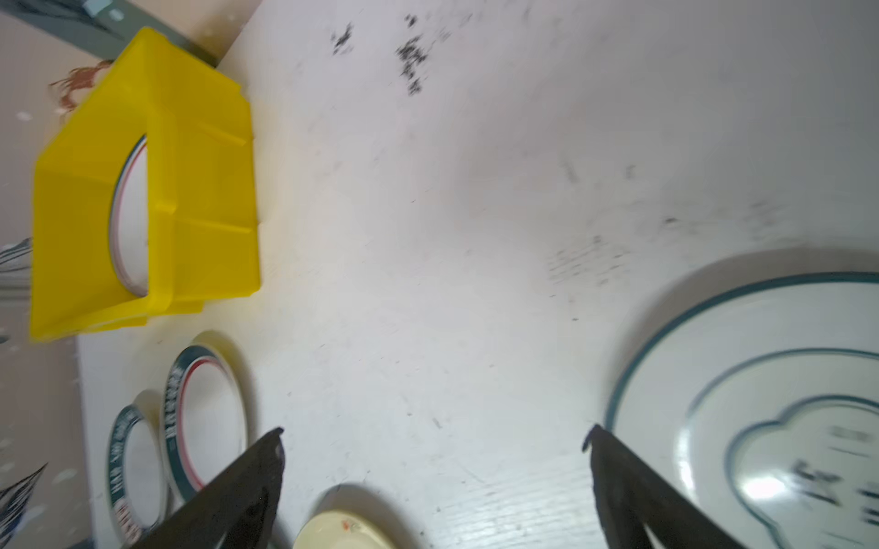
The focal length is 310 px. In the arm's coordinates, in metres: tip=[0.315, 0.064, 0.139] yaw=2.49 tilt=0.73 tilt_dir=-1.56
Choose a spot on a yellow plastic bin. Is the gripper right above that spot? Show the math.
Yellow plastic bin: pixel (163, 96)
Where the gripper would land: (526, 366)
Gap right in the picture ≈ -0.291 m
Gap up in the picture ≈ 0.213 m
Picture right, in the arm's axes = (cos(yaw), sin(yaw)) = (cos(2.49), sin(2.49)) = (-0.795, 0.606)
Picture up, in the arm's axes = (-sin(yaw), cos(yaw)) = (-0.606, -0.795)
Move = gap right × picture right + gap up × picture up = -0.291 × (-0.795, 0.606) + 0.213 × (-0.606, -0.795) = (0.102, -0.346) m
Goal = tip + move = (0.315, 0.064) + (0.102, -0.346) = (0.417, -0.282) m
Distance to move = √(0.102² + (-0.346)²) = 0.361 m
Lined up (within 0.02 m)? 0.361 ≥ 0.02, so no
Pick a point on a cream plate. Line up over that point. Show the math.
Cream plate: pixel (743, 406)
Where the gripper would land: (526, 366)
Gap right in the picture ≈ 0.106 m
Gap up in the picture ≈ -0.009 m
Picture right, in the arm's axes = (cos(yaw), sin(yaw)) = (cos(2.49), sin(2.49)) = (-0.795, 0.606)
Picture up, in the arm's axes = (-sin(yaw), cos(yaw)) = (-0.606, -0.795)
Move = gap right × picture right + gap up × picture up = 0.106 × (-0.795, 0.606) + (-0.009) × (-0.606, -0.795) = (-0.079, 0.071) m
Goal = tip + move = (0.315, 0.064) + (-0.079, 0.071) = (0.236, 0.135) m
Distance to move = √((-0.079)² + 0.071²) = 0.106 m
Lined up before the move (within 0.02 m)? 0.106 ≥ 0.02, so no
